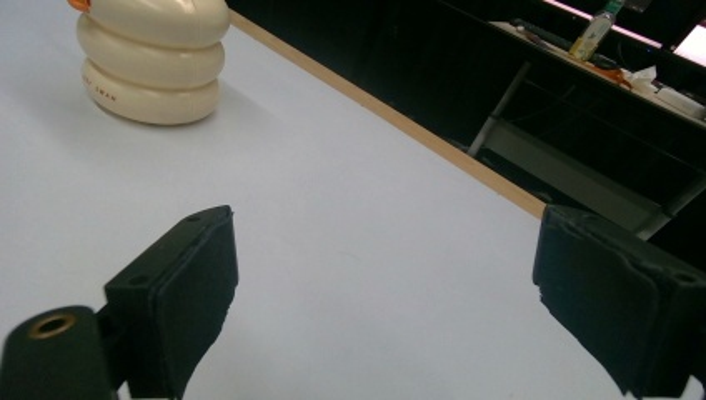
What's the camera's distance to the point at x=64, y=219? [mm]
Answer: about 203mm
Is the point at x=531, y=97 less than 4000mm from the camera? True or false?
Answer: true
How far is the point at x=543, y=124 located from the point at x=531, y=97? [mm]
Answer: about 137mm
